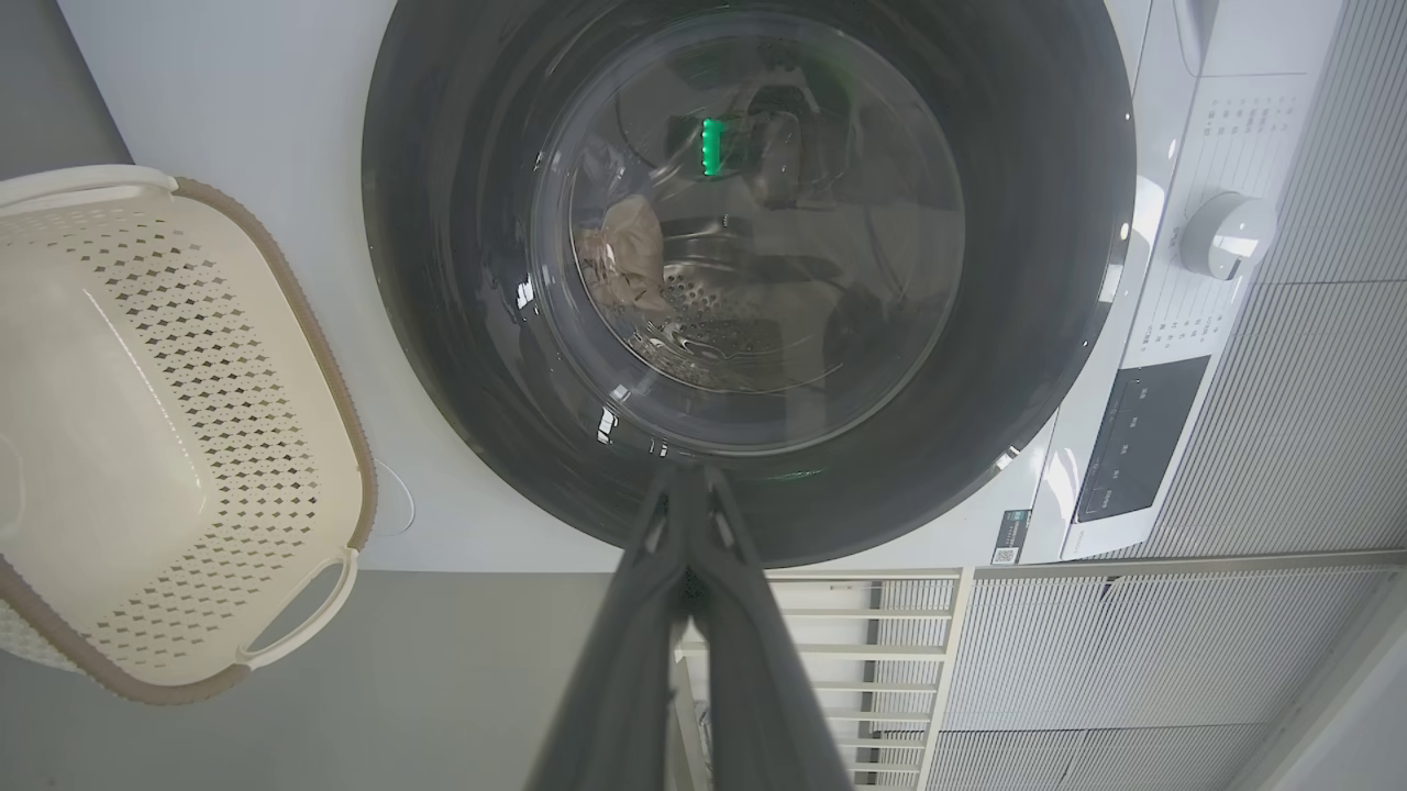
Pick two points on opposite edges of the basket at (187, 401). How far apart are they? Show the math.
Physical span: about 30.1 cm
Opposite edges: (187, 181), (187, 701)
Apparent span = 701 - 181 = 520 px
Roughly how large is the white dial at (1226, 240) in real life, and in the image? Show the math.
Physical span: about 5.3 cm
Opposite edges: (1214, 277), (1241, 195)
Apparent span = sqrt((1241 - 1214)^2 + (277 - 195)^2) = 86 px
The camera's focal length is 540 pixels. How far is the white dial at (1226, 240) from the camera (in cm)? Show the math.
Distance = focal length * physical span / apparent span = 540 * 5.3 / 86 = 33.3 cm
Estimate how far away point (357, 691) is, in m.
0.56
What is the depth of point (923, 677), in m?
1.43
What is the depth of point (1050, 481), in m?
0.42
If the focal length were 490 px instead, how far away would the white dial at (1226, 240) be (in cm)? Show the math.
Distance = focal length * physical span / apparent span = 490 * 5.3 / 86 = 30.2 cm
